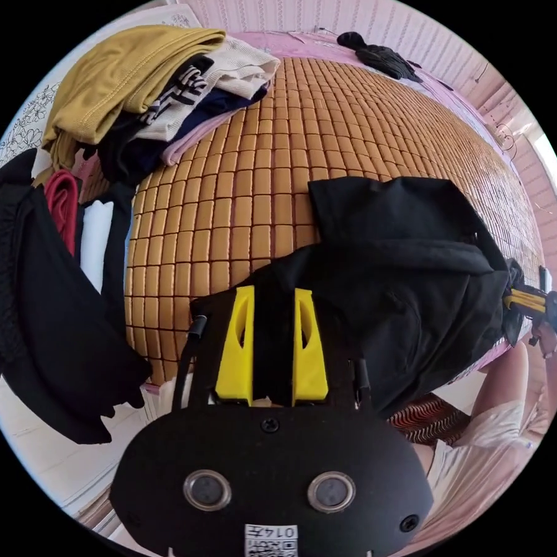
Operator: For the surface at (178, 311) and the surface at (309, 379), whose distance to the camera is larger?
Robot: surface at (178, 311)
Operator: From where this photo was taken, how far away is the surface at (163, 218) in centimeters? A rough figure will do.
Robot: 20
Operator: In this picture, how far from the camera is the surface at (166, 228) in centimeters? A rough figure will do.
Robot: 20
